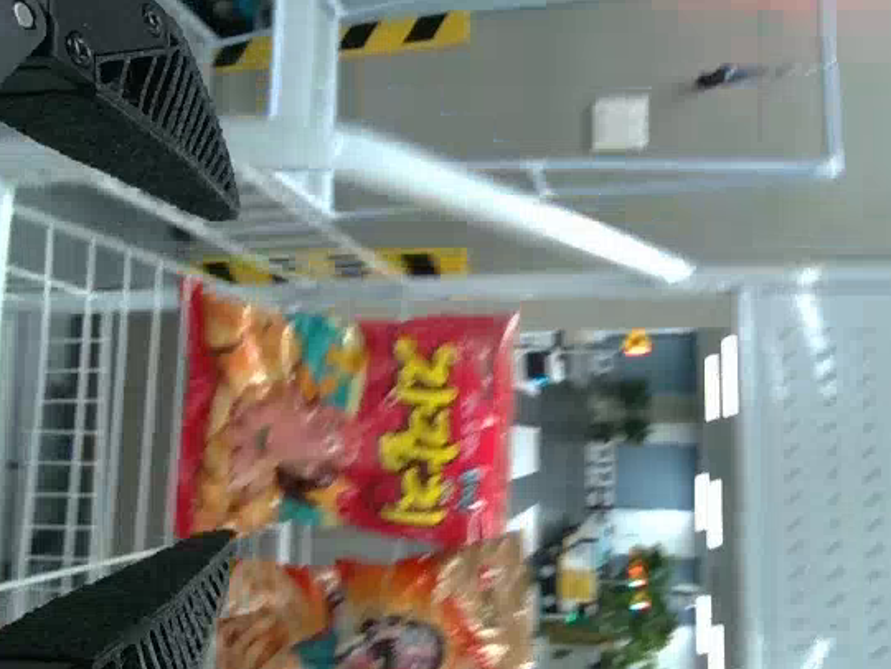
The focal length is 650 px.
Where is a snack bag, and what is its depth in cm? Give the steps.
Position in the image: (325, 422)
Opposite edges: (186, 408), (509, 421)
Size in pixels = sqrt((509 - 186)^2 + (421 - 408)^2) = 323 px
Physical size: about 21.1 cm
Depth = focal length * physical size / size in pixels = 650 * 21.1 / 323 = 42.5 cm
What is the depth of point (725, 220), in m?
1.437
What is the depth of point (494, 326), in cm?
47.6
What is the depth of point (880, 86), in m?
1.402
